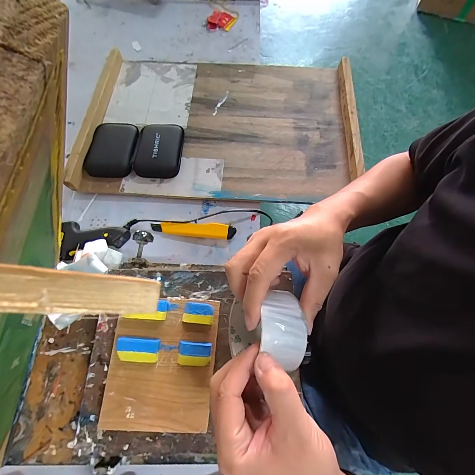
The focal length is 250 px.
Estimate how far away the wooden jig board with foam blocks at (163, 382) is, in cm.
33.7
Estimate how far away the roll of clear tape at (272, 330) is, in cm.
27.5
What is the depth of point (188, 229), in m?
0.488
